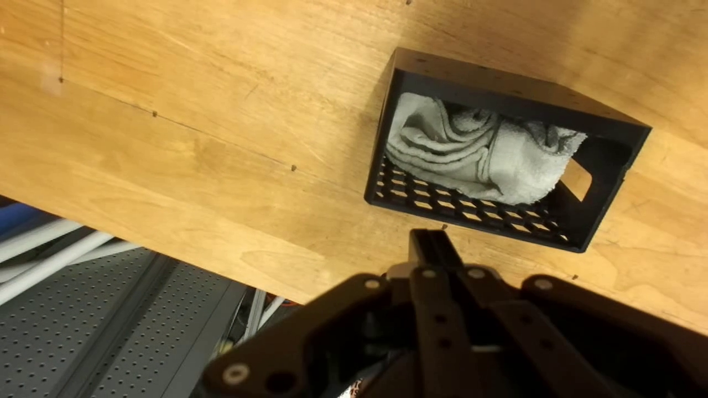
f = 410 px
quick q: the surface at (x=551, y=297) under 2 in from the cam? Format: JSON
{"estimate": false}
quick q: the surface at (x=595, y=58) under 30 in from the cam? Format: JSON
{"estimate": true}
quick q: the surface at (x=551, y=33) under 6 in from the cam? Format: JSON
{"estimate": false}
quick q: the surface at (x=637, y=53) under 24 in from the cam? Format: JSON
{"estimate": true}
